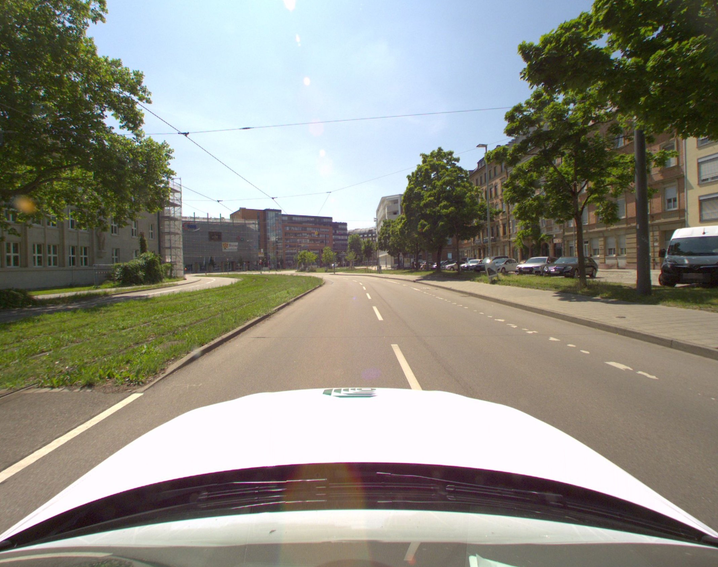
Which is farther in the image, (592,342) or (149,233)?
(149,233)

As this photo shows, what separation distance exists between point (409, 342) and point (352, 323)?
7.97ft

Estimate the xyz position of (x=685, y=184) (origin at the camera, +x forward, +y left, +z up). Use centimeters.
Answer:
(2578, -2496, 753)

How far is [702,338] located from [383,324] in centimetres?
608

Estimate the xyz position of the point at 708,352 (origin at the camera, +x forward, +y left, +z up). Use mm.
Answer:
(5647, -5665, -1089)

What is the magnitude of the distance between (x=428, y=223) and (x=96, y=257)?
109 ft

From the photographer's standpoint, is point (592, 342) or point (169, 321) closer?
point (592, 342)

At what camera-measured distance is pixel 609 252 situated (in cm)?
3391

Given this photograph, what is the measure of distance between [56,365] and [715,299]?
1589 cm

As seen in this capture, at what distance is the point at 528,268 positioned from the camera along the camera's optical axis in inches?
947

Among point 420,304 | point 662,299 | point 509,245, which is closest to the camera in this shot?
point 662,299

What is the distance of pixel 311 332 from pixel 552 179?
1307 centimetres

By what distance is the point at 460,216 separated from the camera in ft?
87.0

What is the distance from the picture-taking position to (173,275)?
40051mm

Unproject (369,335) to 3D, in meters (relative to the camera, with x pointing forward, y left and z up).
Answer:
(7.29, -0.22, -1.12)

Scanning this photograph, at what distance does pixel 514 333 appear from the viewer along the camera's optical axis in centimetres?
756

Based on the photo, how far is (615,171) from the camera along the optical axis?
14.1m

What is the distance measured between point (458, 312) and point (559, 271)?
13227mm

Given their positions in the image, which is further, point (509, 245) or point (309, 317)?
point (509, 245)

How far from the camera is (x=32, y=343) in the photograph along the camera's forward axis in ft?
21.6

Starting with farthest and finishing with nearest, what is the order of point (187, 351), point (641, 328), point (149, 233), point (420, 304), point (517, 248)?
point (517, 248)
point (149, 233)
point (420, 304)
point (641, 328)
point (187, 351)

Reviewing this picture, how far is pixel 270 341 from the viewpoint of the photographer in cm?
683

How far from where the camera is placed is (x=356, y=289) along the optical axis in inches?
870
